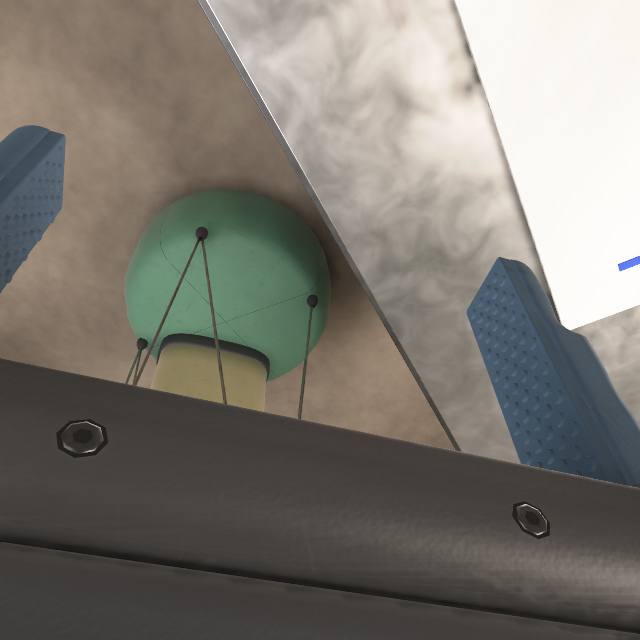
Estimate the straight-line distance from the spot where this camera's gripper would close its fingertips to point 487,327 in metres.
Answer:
0.06

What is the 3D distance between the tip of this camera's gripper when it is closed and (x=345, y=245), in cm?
54.1

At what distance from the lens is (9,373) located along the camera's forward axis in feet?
0.20

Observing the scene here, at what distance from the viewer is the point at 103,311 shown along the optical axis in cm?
170.6

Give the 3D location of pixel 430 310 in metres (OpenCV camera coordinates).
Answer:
(0.142, -0.012, 0.748)

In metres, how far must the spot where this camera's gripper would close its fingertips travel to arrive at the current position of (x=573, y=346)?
0.07

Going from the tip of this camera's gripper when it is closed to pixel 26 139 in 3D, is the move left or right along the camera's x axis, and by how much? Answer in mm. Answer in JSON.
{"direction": "left", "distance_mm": 55}

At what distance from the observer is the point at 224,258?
135.0cm

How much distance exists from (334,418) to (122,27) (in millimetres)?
1316

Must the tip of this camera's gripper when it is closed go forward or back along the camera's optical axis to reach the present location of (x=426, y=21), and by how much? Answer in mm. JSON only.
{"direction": "forward", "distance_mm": 390}

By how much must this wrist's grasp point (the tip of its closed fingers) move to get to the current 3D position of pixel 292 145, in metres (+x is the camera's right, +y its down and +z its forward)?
(-0.021, -0.161, 0.460)

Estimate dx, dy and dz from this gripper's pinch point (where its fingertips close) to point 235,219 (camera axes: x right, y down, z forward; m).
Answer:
(-0.188, -0.211, 1.199)

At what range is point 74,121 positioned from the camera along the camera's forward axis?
136.6cm

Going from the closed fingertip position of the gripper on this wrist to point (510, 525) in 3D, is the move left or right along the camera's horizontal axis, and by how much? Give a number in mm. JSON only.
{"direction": "right", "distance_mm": 30}

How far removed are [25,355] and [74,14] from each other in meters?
1.03

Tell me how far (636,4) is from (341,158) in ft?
0.99

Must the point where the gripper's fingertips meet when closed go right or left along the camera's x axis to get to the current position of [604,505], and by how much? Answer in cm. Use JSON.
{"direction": "right", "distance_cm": 4.4}

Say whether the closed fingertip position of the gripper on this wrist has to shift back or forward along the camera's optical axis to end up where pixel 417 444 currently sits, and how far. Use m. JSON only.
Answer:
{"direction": "back", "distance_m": 0.079}

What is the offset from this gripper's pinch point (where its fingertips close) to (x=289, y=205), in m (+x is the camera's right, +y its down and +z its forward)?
(-0.071, -0.274, 1.358)

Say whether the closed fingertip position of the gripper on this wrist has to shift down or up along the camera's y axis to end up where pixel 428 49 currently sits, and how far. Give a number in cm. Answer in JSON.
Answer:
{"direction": "up", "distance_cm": 23.6}
